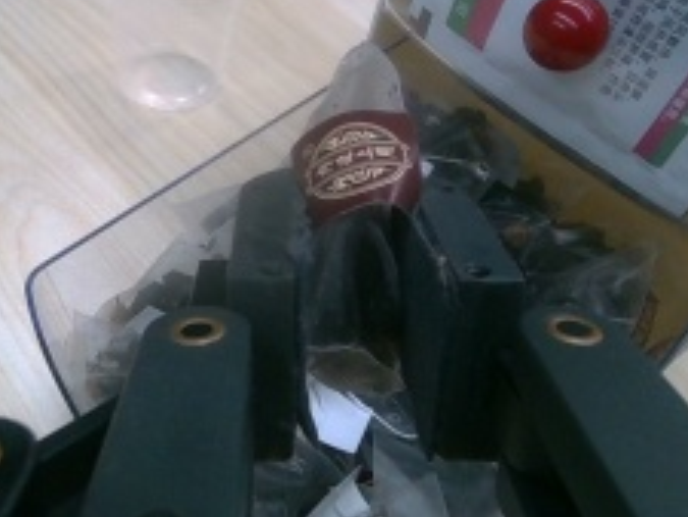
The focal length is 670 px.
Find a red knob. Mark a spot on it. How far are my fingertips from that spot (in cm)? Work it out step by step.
Where the fingertips would meet: at (335, 216), depth ≈ 11.2 cm
Red knob: at (567, 29), depth ≈ 13.9 cm
Ahead = object depth - fingertip depth = 13.9 - 11.2 = 2.7 cm
Right of the fingertips ≈ 5.1 cm
Down from the fingertips ≈ -3.8 cm
Distance = √(ahead² + right² + down²) = √(2.7² + 5.1² + (-3.8)²) = 6.9 cm
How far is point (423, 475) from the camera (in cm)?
16.9
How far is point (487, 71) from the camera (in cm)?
17.3
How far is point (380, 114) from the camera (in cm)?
11.0
